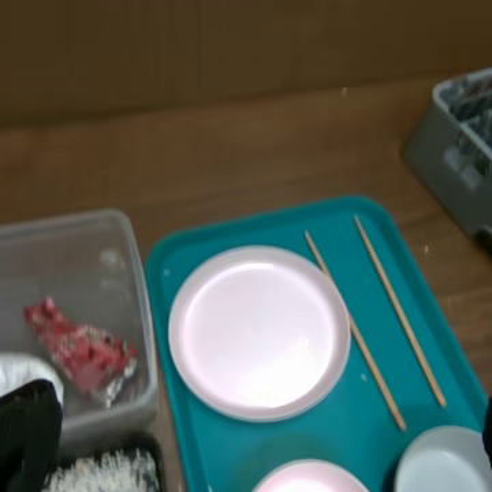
In the photo, the chopstick at 353,327 is found to the right of the gripper.
Depth-wise, along the approach, the chopstick at 353,327 lies in front of the fingers by 32.8 cm.
The left-right offset of the round plate at 260,319 with respect to the end effector is 1.4 cm to the left.
The lateral offset of the red wrapper from the gripper fingertips is 16.5 cm to the left.
Compared with the jaws, the teal serving tray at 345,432 is off to the right.
For the fingertips to be even with the red wrapper, the arm must advance 25.4 cm.
In the gripper's camera frame, the direction toward the teal serving tray is down.
In this image, the depth of the teal serving tray is roughly 43.3 cm.
